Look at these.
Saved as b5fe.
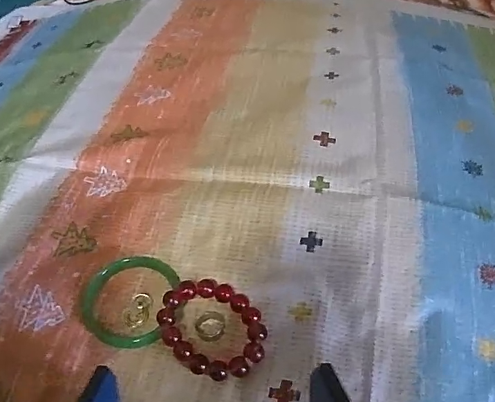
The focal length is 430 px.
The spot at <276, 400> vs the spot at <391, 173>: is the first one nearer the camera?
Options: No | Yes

Yes

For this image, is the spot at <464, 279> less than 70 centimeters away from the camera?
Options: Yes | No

Yes

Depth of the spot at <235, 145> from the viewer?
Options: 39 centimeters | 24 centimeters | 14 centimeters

39 centimeters

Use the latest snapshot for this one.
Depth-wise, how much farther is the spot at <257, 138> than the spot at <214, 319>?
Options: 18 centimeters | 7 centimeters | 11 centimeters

11 centimeters

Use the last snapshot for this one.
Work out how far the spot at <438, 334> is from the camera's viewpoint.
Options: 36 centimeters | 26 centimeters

26 centimeters

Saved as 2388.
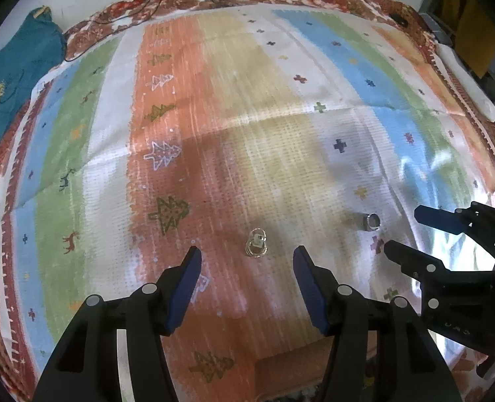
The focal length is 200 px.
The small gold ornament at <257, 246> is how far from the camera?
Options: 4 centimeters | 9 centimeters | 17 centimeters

17 centimeters

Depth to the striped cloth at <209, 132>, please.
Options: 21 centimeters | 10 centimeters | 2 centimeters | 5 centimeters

21 centimeters

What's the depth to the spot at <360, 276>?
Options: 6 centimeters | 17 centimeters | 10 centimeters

17 centimeters

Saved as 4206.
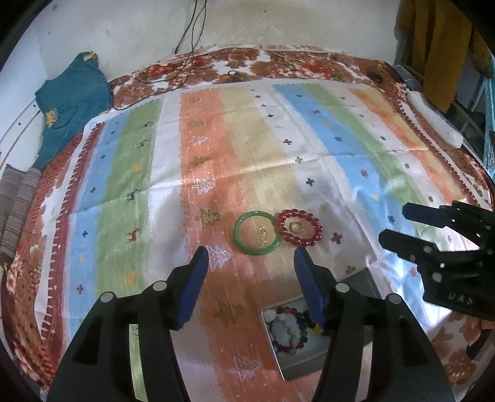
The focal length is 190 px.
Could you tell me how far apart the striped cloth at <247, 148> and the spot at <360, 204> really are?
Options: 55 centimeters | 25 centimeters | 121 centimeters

25 centimeters

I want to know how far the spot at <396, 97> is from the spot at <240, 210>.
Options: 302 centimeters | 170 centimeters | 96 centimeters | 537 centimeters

96 centimeters

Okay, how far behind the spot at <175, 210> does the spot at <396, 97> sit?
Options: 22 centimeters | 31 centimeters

31 centimeters

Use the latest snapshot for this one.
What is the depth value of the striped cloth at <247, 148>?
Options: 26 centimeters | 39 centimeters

39 centimeters

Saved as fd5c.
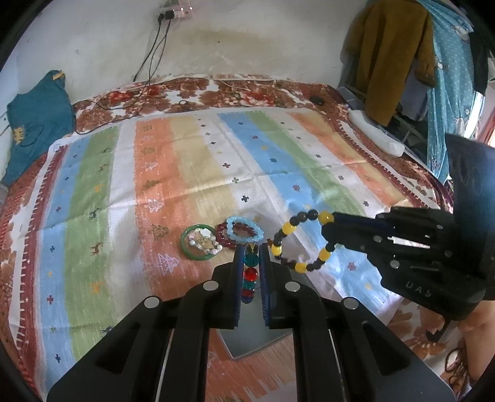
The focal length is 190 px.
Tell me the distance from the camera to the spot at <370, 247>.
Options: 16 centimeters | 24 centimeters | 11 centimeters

11 centimeters

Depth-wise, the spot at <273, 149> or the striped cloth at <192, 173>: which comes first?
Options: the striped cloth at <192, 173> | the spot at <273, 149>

the striped cloth at <192, 173>

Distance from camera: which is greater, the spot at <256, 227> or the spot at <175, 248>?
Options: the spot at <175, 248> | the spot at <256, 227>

the spot at <256, 227>

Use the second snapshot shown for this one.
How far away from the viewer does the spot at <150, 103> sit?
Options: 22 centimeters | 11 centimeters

22 centimeters

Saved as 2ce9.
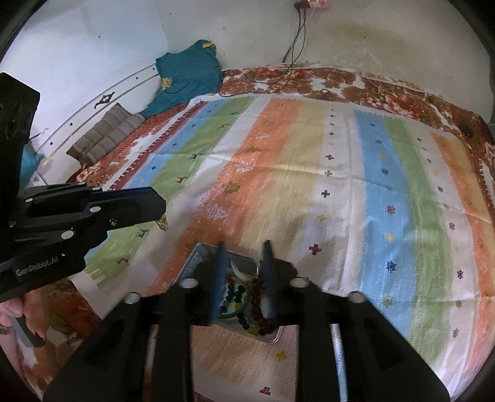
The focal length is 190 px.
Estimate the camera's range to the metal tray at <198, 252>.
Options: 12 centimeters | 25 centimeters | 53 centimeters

25 centimeters

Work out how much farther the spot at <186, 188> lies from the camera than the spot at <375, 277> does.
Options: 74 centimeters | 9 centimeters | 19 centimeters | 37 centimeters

19 centimeters

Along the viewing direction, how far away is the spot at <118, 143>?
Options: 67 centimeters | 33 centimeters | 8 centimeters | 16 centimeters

67 centimeters

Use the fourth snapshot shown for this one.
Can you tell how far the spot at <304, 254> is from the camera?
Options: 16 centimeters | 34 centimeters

34 centimeters

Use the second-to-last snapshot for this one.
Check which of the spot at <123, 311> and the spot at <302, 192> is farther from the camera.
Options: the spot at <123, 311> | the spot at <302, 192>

the spot at <302, 192>

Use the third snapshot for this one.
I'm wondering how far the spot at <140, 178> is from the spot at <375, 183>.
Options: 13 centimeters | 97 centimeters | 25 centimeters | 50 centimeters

50 centimeters

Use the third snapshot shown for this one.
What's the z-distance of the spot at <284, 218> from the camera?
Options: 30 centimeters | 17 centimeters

30 centimeters

